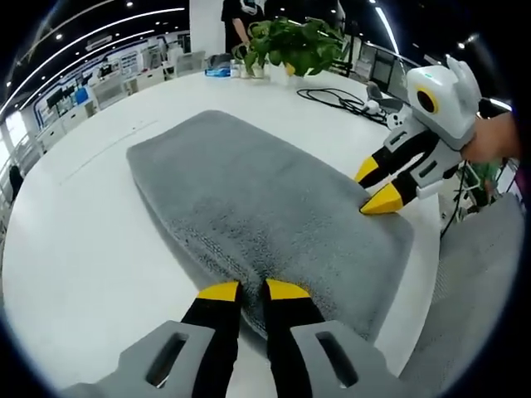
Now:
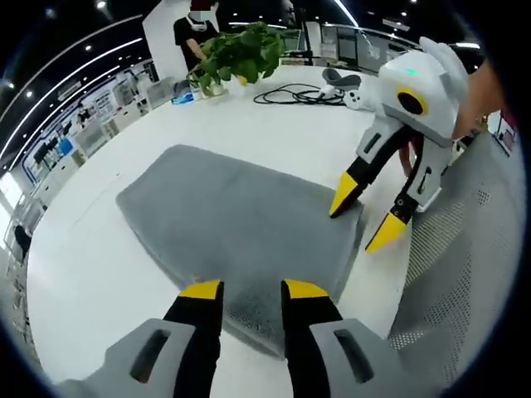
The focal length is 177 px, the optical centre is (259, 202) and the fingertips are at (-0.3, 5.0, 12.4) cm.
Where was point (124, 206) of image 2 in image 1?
[134, 161]
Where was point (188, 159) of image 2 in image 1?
[221, 126]
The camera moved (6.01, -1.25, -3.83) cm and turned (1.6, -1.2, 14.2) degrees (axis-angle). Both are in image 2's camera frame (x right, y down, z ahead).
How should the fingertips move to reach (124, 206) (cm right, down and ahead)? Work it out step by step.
Same point in image 1: (134, 161)
Lens distortion: too large to triangulate
Depth: about 23.3 cm
Right of the camera: about -22.7 cm
Down from the camera: about 0.8 cm
From the fingertips = (right, down, depth) - fingertips = (-22.7, 0.8, 23.3) - (-0.3, 5.0, 12.4) = (-22.4, -4.2, 10.9) cm
If I closed now, would that point be between the fingertips? no
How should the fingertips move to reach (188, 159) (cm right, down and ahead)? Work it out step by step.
Same point in image 1: (221, 126)
Lens distortion: too large to triangulate
Depth: about 28.9 cm
Right of the camera: about -12.6 cm
Down from the camera: about -7.6 cm
From the fingertips = (right, down, depth) - fingertips = (-12.6, -7.6, 28.9) - (-0.3, 5.0, 12.4) = (-12.3, -12.6, 16.5) cm
If I closed now, would that point be between the fingertips? no
